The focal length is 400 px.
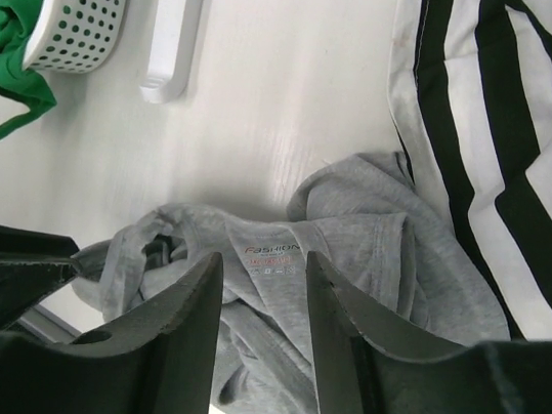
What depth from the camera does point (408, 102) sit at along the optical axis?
249 mm

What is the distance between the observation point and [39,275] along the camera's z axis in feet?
0.838

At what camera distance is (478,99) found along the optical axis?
22.3cm

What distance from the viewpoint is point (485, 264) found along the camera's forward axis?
0.215 m

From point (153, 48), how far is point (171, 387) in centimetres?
32.4

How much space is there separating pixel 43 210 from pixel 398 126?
0.396 metres

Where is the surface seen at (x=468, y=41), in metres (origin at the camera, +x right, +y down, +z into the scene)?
(0.112, -0.096, 0.232)

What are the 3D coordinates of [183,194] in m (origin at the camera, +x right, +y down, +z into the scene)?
(-0.080, -0.011, 0.349)

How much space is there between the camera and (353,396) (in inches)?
2.71

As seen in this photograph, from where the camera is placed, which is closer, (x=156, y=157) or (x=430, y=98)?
(x=430, y=98)

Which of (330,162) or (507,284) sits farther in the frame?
(330,162)

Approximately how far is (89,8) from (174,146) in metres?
0.132

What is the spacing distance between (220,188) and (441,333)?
19.5 centimetres

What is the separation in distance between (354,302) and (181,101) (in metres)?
0.295

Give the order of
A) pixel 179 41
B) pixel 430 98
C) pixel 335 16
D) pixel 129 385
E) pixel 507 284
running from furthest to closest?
1. pixel 179 41
2. pixel 335 16
3. pixel 430 98
4. pixel 507 284
5. pixel 129 385

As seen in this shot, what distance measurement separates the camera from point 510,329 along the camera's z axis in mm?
210

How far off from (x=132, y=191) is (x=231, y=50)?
16.1cm

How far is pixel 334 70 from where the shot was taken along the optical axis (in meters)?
0.281

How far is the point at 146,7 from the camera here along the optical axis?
365 millimetres

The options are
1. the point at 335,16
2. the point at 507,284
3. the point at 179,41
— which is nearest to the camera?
the point at 507,284

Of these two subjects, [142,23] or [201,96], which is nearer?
[201,96]

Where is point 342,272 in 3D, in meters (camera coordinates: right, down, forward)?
(0.035, 0.034, 0.213)

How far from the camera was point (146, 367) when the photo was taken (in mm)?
57
